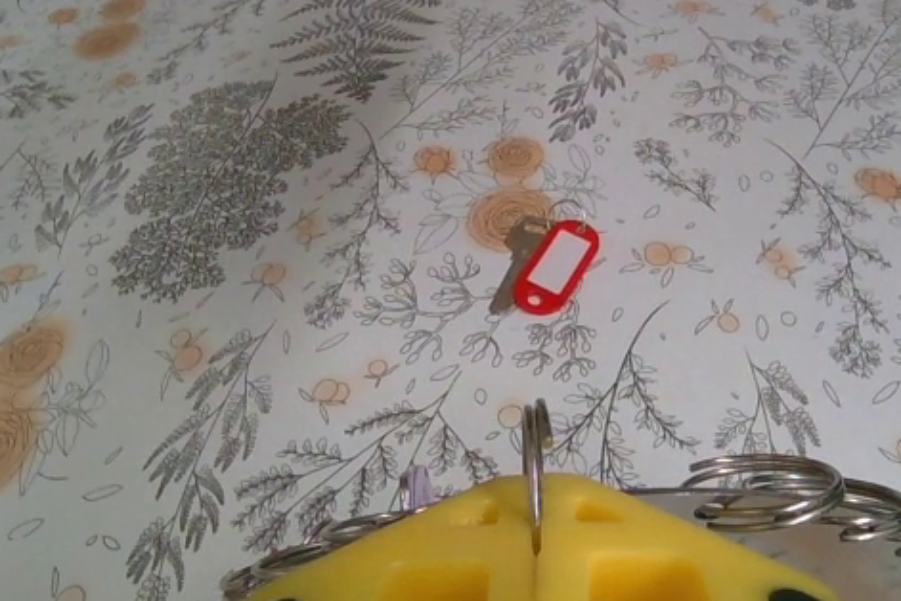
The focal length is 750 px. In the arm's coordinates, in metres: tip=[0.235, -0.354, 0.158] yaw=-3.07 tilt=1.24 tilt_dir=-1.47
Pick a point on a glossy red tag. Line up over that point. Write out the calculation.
Glossy red tag: pixel (549, 276)
Where the gripper would land: below the picture
Gap right in the picture ≈ -0.004 m
Gap up in the picture ≈ 0.161 m
Picture right, in the arm's axes = (cos(yaw), sin(yaw)) = (cos(-3.07), sin(-3.07)) = (-0.997, -0.072)
Picture up, in the arm's axes = (-sin(yaw), cos(yaw)) = (0.072, -0.997)
Move = gap right × picture right + gap up × picture up = -0.004 × (-0.997, -0.072) + 0.161 × (0.072, -0.997) = (0.016, -0.160) m
Goal = tip + move = (0.235, -0.354) + (0.016, -0.160) = (0.251, -0.514) m
Distance to move = √(0.016² + (-0.160)²) = 0.161 m
Lined up to begin with (within 0.02 m)? 0.161 ≥ 0.02, so no
